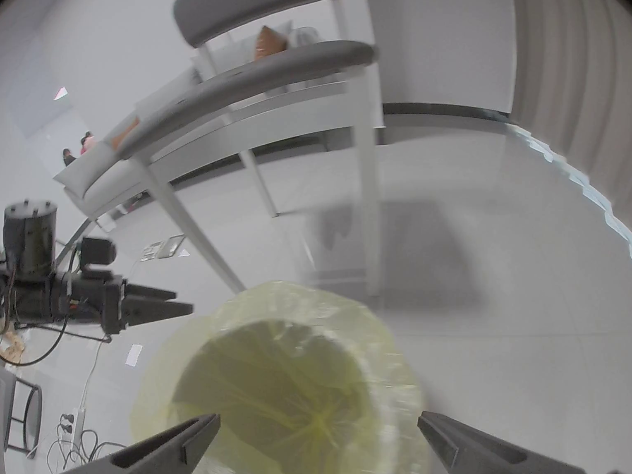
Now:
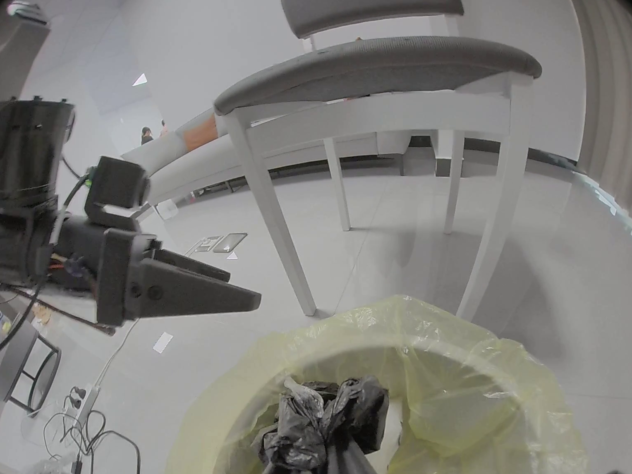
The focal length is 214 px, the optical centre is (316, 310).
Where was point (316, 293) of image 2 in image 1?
[250, 282]
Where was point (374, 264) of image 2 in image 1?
[299, 246]
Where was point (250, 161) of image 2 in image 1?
[157, 190]
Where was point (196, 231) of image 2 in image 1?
[138, 240]
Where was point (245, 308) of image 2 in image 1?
[158, 318]
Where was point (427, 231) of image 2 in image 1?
[348, 205]
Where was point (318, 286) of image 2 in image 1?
[252, 274]
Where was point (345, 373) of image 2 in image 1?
[240, 346]
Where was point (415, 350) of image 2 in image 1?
[277, 323]
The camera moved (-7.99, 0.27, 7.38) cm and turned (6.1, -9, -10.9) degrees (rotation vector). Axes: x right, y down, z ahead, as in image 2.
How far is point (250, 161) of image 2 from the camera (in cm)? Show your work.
Same point in image 1: (157, 190)
Lens distortion: too large to triangulate
Estimated depth ≈ 25.2 cm
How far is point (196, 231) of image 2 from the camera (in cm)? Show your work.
Same point in image 1: (138, 240)
Lens distortion: too large to triangulate
Estimated depth ≈ 113.8 cm
